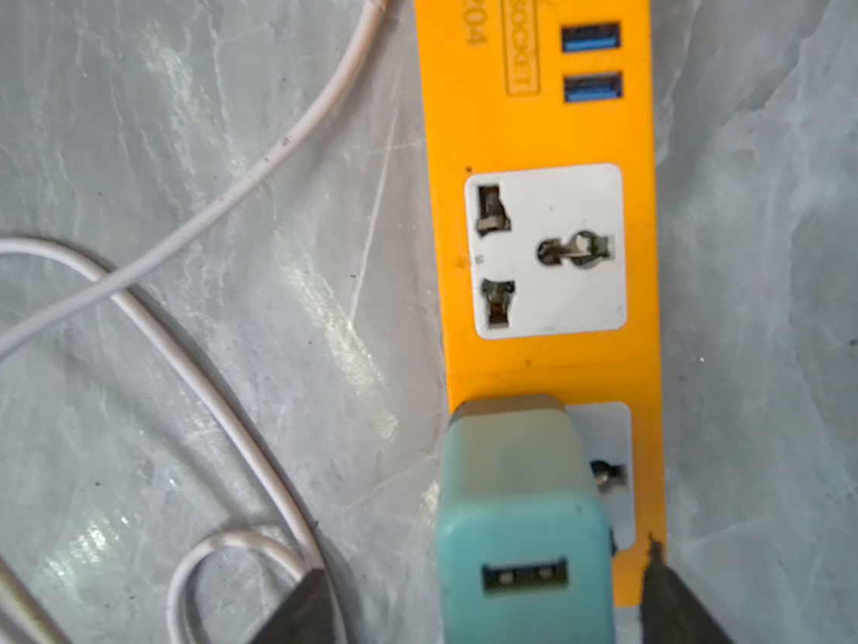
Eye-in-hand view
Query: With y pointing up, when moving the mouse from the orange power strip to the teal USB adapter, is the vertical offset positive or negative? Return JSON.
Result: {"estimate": "negative"}
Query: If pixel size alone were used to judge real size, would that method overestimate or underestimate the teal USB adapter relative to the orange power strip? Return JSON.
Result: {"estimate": "overestimate"}
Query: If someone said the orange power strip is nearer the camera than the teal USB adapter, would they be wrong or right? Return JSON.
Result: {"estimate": "wrong"}
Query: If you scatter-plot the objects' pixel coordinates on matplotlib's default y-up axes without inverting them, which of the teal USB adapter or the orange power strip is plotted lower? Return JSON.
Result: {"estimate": "the orange power strip"}
